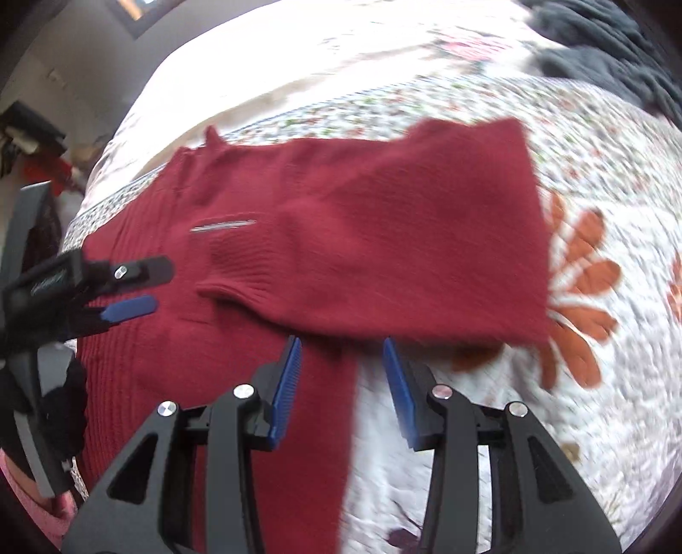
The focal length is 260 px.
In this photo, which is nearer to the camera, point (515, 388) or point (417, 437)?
point (417, 437)

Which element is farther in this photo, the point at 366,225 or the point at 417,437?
the point at 366,225

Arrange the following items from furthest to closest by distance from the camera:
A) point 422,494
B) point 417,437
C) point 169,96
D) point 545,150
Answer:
point 169,96 → point 545,150 → point 422,494 → point 417,437

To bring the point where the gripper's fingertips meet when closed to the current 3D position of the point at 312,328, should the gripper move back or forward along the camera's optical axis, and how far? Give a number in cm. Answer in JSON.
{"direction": "forward", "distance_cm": 4.2}

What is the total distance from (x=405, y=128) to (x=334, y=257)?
0.15 metres

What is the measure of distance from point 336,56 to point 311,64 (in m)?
0.04

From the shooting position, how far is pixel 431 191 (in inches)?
6.08

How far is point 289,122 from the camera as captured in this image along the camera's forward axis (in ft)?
0.90

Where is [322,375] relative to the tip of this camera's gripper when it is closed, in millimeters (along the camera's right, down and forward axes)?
(-14, 27, 37)

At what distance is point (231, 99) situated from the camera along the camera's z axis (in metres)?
0.34

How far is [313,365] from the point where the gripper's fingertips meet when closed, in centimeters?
5.0

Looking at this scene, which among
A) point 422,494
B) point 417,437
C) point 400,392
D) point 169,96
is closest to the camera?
point 417,437

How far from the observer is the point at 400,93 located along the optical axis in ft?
0.75

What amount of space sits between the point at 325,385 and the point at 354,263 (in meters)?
0.08

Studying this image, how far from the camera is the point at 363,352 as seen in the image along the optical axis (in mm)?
164

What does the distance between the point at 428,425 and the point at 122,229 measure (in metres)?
0.47

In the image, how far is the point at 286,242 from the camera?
0.20 m

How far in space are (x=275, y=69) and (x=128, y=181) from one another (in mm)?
384

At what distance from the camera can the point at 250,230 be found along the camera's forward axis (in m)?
0.21

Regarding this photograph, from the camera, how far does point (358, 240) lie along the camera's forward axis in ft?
0.58

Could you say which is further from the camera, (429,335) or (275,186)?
(275,186)

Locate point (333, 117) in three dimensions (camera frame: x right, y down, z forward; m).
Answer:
(-0.010, -0.182, 0.253)

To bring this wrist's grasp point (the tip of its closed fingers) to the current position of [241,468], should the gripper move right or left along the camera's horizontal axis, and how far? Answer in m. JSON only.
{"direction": "left", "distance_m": 0.025}

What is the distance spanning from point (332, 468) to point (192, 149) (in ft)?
1.37

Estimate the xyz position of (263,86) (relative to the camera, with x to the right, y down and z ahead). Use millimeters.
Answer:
(-130, -319, 330)

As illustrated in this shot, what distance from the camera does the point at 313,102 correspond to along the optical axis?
0.28 metres

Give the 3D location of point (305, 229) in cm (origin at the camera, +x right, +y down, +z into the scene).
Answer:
(-2.8, -3.8, 19.4)
